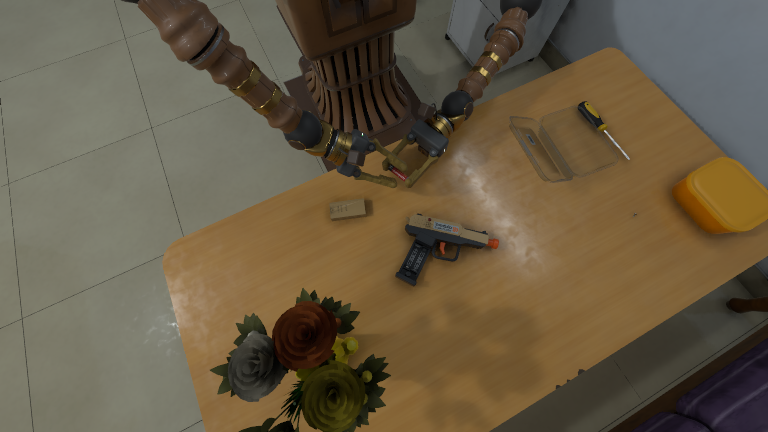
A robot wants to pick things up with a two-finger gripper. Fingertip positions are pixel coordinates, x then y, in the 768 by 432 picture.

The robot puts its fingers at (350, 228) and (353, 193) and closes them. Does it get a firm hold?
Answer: Yes

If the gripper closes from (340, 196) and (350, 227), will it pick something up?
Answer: Yes

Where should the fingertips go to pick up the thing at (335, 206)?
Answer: [[347, 198], [349, 223]]

